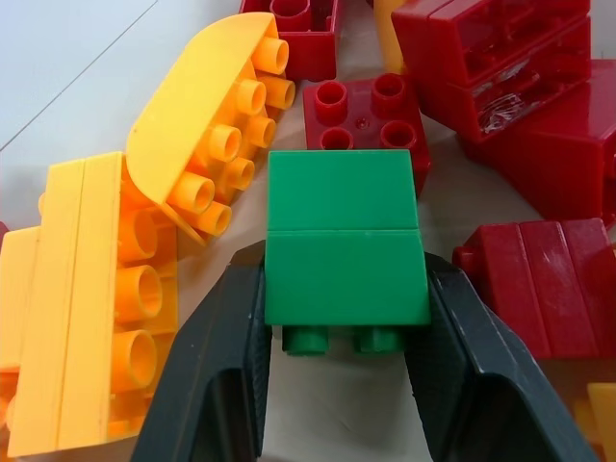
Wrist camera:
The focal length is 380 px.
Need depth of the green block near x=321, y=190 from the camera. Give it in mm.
The camera is 86 mm from the green block near x=321, y=190.
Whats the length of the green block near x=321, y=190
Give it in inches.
My estimate is 1.3 in.
